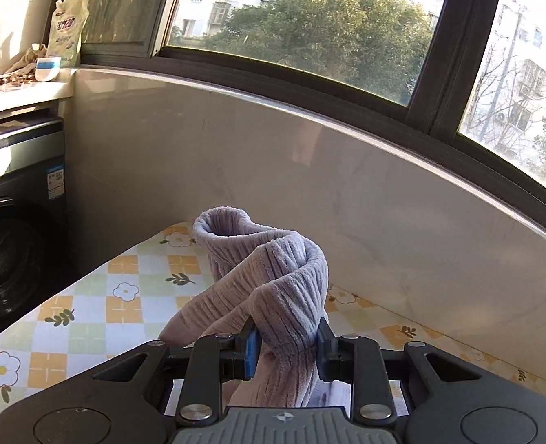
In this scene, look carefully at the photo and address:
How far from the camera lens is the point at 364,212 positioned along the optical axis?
0.496m

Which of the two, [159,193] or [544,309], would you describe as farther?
[159,193]

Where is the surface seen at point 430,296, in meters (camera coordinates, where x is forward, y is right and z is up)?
(0.487, 0.287, -0.132)

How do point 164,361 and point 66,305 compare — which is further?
point 66,305

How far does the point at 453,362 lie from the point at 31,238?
36.64 inches

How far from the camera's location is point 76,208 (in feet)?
2.749

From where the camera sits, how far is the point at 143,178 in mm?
672

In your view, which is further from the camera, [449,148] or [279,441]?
[449,148]

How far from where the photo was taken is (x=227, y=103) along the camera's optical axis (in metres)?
0.522

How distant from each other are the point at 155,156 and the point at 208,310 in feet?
1.882

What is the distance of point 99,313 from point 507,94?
792mm

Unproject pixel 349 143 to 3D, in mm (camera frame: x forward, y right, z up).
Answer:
(465, 120, 128)

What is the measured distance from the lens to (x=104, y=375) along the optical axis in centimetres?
6.9

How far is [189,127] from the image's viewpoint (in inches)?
22.56

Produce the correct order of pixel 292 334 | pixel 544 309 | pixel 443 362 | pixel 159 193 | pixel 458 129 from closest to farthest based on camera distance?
pixel 443 362 < pixel 292 334 < pixel 544 309 < pixel 458 129 < pixel 159 193

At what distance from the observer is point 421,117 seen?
487 mm

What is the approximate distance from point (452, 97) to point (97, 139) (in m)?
0.825

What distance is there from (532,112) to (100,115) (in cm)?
98.0

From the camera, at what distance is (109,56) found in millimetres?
693

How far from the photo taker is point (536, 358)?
0.364 meters

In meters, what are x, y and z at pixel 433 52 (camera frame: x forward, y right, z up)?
(0.416, 0.273, 0.306)

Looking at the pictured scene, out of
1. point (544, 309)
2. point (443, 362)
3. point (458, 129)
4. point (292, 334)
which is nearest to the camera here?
point (443, 362)

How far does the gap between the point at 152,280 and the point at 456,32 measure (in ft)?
2.209
